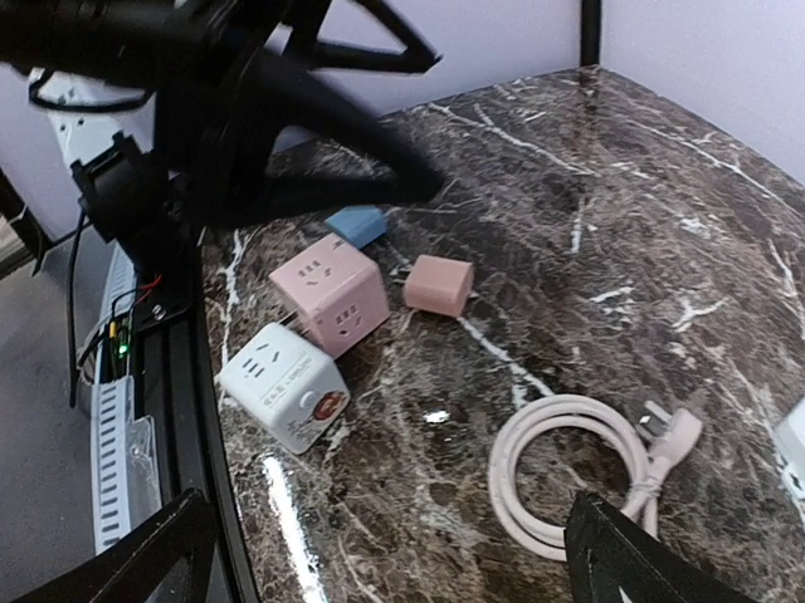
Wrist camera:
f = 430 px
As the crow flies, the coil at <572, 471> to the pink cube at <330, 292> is 19.3 cm.
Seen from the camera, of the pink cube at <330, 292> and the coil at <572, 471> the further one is the pink cube.
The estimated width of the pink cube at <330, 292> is 6.3 cm.
